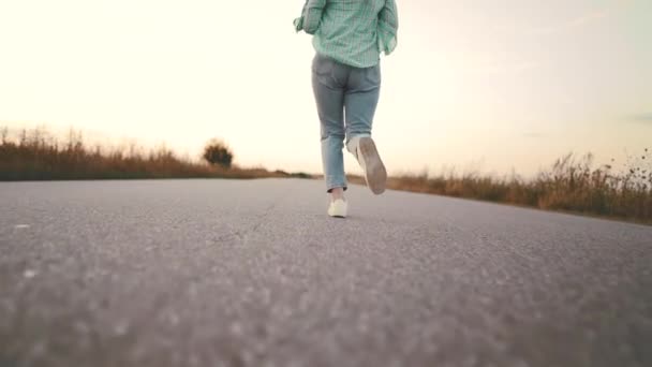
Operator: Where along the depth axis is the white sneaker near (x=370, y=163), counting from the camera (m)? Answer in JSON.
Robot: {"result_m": 2.03}
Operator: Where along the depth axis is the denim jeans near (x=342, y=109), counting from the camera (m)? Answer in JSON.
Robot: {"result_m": 2.25}
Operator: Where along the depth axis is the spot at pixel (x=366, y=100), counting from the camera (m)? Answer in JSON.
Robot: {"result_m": 2.18}
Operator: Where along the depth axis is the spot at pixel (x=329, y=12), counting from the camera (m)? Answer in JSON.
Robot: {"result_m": 2.16}
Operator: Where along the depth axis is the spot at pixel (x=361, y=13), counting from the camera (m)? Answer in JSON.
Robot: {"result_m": 2.15}
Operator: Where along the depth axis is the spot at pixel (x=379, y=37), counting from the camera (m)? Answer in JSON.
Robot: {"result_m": 2.21}
